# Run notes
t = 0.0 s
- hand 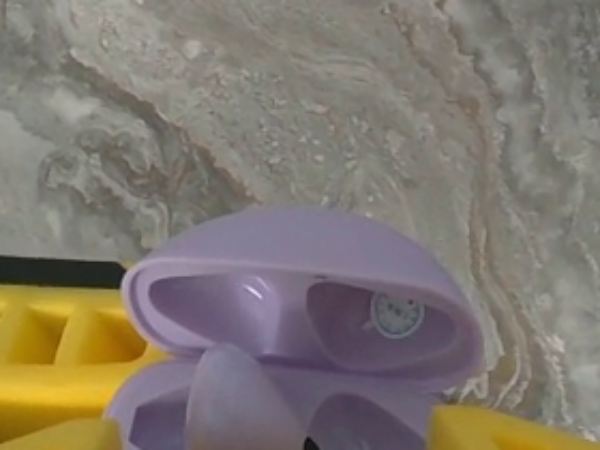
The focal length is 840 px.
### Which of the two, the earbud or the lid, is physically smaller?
The earbud

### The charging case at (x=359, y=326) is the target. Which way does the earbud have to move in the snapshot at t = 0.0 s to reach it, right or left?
Right

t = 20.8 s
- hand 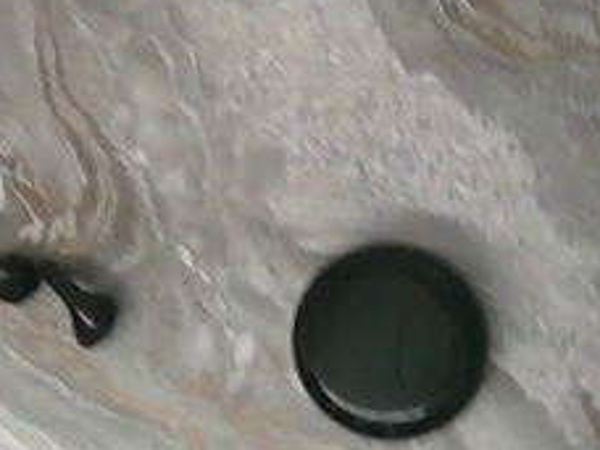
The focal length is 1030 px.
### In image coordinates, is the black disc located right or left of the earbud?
Right

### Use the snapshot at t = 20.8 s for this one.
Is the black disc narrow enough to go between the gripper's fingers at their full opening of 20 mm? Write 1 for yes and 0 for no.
0

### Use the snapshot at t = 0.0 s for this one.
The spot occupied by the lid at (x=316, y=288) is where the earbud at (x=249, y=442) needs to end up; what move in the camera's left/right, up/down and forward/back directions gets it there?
8 mm right, 18 mm up, 5 mm forward

